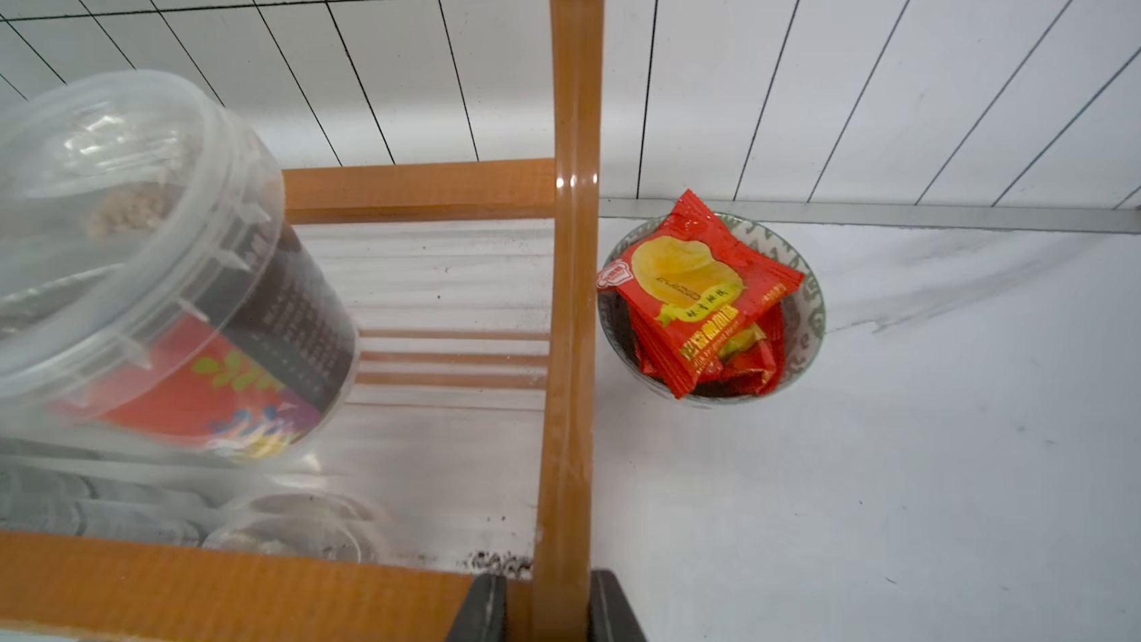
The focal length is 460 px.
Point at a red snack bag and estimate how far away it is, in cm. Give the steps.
Position in the image: (694, 281)
Endpoints: (645, 238), (737, 333)
Size in pixels = sqrt((737 - 645)^2 + (333 - 238)^2) = 132 px
Physical size: about 7.3 cm
Depth = focal length * physical size / size in pixels = 460 * 7.3 / 132 = 25.4 cm
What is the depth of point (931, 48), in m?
0.27
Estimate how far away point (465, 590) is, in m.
0.10
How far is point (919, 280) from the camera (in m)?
0.31
